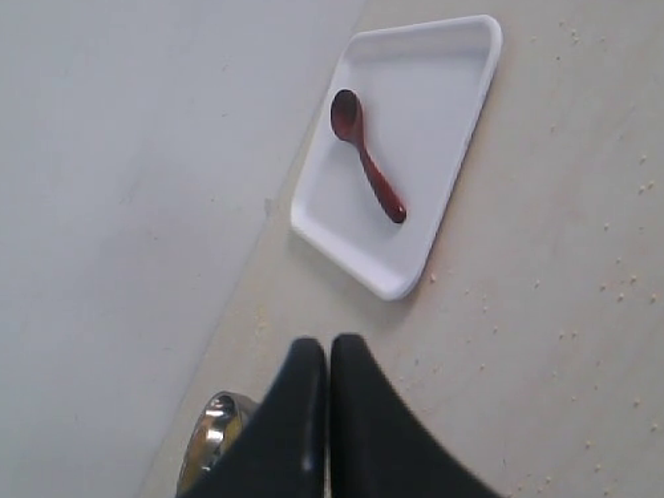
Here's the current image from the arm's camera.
Input: What's the depth of the tray at (x=434, y=77) in this frame in millimetres? Number only.
Output: 479
